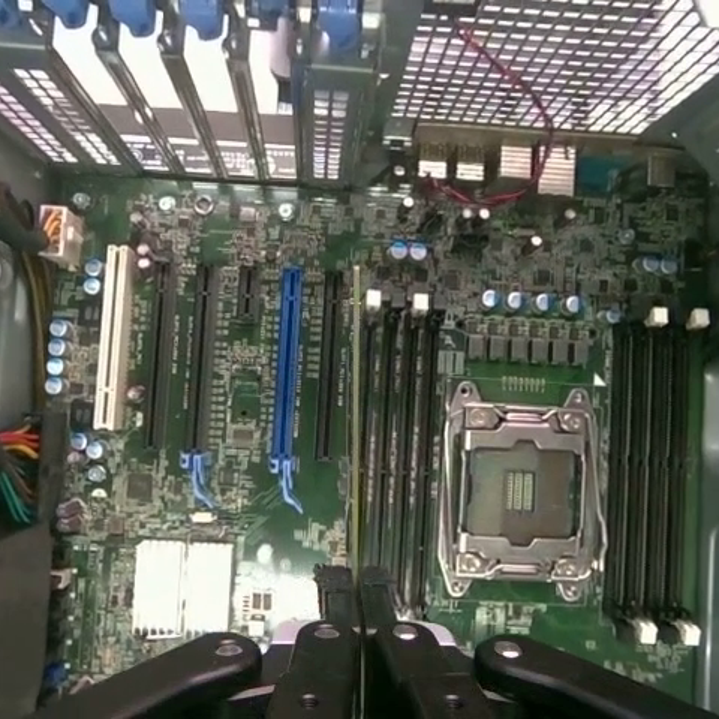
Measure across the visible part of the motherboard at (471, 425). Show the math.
Real span ≈ 30.6 cm
Edges: (71, 415), (699, 432)
Apparent span = sqrt((699 - 71)^2 + (432 - 415)^2) = 628 px
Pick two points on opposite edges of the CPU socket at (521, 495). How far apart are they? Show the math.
Real span ≈ 8.3 cm
Edges: (520, 580), (524, 406)
Apparent span = sqrt((524 - 520)^2 + (580 - 406)^2) = 174 px
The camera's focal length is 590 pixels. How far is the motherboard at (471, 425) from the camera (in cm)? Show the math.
Depth = focal length * real span / apparent span = 590 * 30.6 / 628 = 28.7 cm
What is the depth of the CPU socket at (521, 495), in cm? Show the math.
Depth = focal length * real span / apparent span = 590 * 8.3 / 174 = 28.1 cm
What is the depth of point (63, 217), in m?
0.264
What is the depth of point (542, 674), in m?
0.086
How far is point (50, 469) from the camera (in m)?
0.263
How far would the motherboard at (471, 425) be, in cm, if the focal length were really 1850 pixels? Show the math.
Depth = focal length * real span / apparent span = 1850 * 30.6 / 628 = 90.1 cm
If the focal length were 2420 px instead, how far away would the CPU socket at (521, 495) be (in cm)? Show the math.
Depth = focal length * real span / apparent span = 2420 * 8.3 / 174 = 115.4 cm
